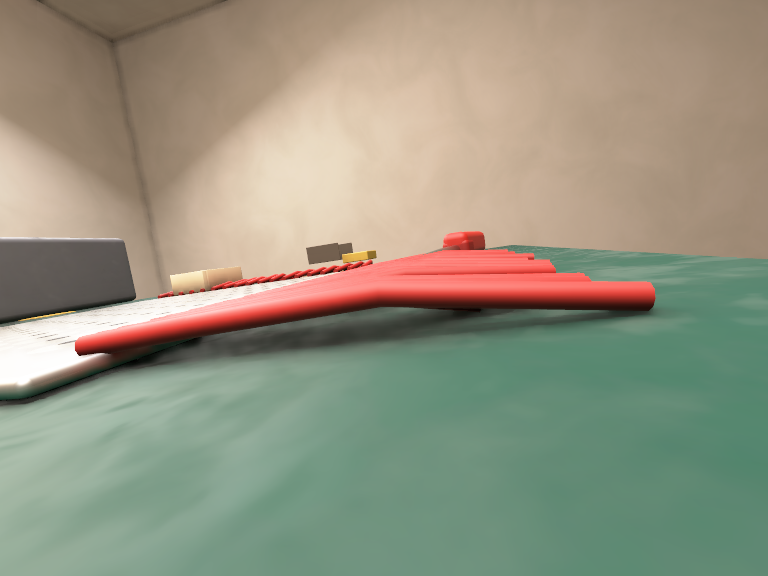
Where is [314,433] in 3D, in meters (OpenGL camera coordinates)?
(-0.014, -0.028, -0.069)

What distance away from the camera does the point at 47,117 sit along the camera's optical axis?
206.2cm

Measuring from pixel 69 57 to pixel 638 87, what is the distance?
132.41 inches

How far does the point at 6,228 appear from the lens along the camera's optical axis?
181.2cm

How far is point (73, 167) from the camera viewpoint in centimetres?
216.7

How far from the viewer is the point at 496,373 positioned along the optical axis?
8.5 centimetres

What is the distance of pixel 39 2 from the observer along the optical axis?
2.097 metres

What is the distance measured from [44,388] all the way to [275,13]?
2.818 m

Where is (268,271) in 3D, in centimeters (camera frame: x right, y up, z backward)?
(-80.9, 11.6, -248.0)

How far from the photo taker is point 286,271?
244.9 centimetres

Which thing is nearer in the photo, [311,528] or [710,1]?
[311,528]

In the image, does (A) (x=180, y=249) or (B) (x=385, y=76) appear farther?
(A) (x=180, y=249)

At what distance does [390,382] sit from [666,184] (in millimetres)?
2422

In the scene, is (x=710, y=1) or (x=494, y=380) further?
(x=710, y=1)

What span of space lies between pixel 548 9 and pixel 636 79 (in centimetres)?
60.2

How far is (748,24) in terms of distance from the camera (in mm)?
1736

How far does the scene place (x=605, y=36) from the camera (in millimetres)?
1871

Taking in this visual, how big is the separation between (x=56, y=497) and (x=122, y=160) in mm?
3160

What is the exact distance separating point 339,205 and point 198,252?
3.726 feet

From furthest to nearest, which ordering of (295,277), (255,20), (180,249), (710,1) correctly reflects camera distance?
(180,249)
(255,20)
(710,1)
(295,277)

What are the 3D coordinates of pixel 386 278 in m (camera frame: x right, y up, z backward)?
(0.001, 0.004, -0.159)

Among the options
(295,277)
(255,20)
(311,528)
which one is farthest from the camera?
(255,20)

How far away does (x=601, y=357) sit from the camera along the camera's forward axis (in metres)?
0.085
